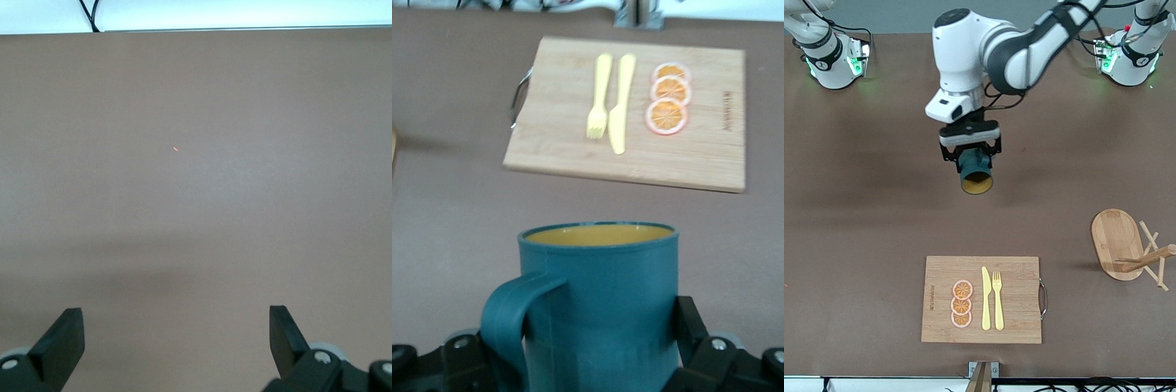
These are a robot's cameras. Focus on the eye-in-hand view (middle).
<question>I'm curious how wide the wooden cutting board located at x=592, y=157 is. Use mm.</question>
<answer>321 mm</answer>
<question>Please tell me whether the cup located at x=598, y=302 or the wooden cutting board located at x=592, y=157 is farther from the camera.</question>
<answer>the wooden cutting board</answer>
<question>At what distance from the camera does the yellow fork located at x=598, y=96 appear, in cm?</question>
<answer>46.4 cm</answer>
